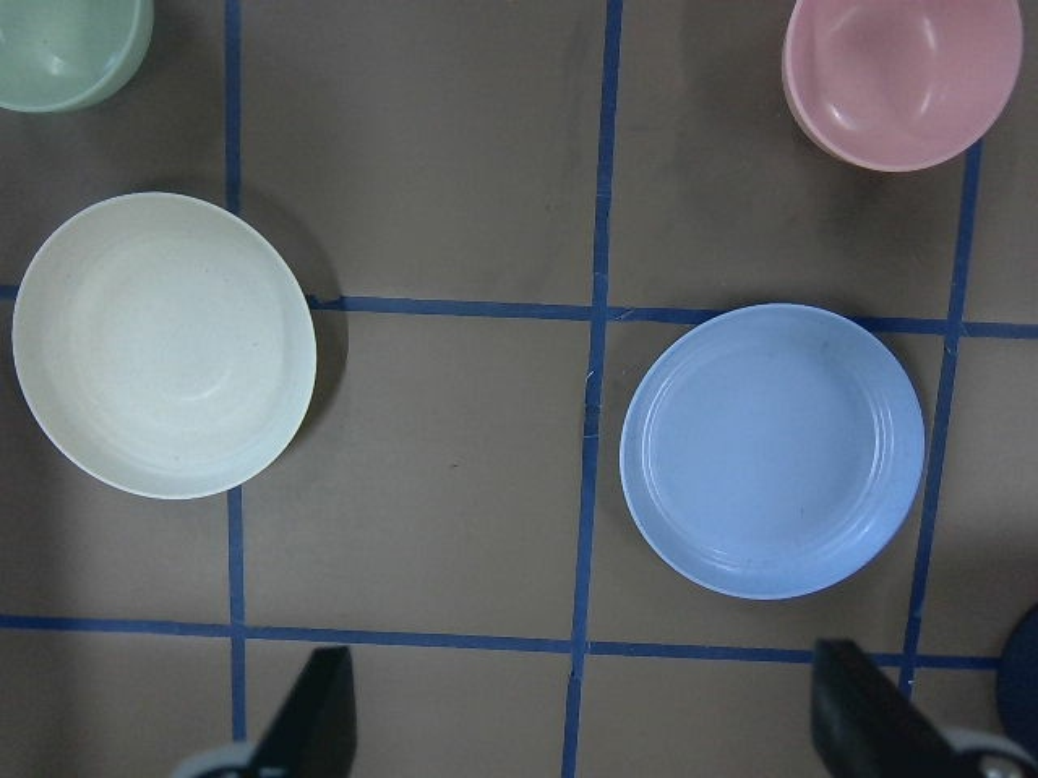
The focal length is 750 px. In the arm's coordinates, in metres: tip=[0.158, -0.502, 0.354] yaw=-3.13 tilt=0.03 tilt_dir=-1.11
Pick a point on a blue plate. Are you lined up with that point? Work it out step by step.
Blue plate: at (774, 451)
Where the gripper would land: (548, 427)
Error right in the picture ≈ 0.155 m
Error up in the picture ≈ -0.021 m
Picture right, in the arm's axes = (cos(yaw), sin(yaw)) = (cos(-3.13), sin(-3.13)) = (-1.000, -0.012)
Picture up, in the arm's axes = (-sin(yaw), cos(yaw)) = (0.012, -1.000)
Move = error right · picture right + error up · picture up = 0.155 · (-1.000, -0.012) + (-0.021) · (0.012, -1.000) = (-0.155, 0.019) m
Goal = tip + move = (0.158, -0.502) + (-0.155, 0.019) = (0.003, -0.483) m
Distance to move = √((-0.155)² + 0.019²) = 0.156 m
Lined up (within 0.02 m)? 0.156 ≥ 0.02, so no
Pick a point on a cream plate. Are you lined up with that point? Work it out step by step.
Cream plate: at (164, 346)
Where the gripper would land: (548, 427)
Error right in the picture ≈ -0.259 m
Error up in the picture ≈ 0.064 m
Picture right, in the arm's axes = (cos(yaw), sin(yaw)) = (cos(-3.13), sin(-3.13)) = (-1.000, -0.012)
Picture up, in the arm's axes = (-sin(yaw), cos(yaw)) = (0.012, -1.000)
Move = error right · picture right + error up · picture up = -0.259 · (-1.000, -0.012) + 0.064 · (0.012, -1.000) = (0.260, -0.061) m
Goal = tip + move = (0.158, -0.502) + (0.260, -0.061) = (0.418, -0.563) m
Distance to move = √(0.260² + (-0.061)²) = 0.267 m
Lined up (within 0.02 m)? 0.267 ≥ 0.02, so no
